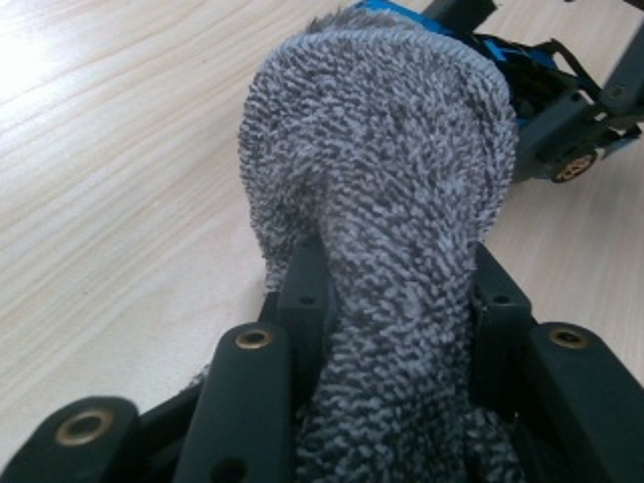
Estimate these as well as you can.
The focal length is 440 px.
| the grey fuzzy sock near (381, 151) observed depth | 8 cm |
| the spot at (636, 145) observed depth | 27 cm |
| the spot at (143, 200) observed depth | 18 cm |
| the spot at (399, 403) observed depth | 6 cm |
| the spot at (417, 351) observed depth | 7 cm |
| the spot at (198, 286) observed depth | 17 cm |
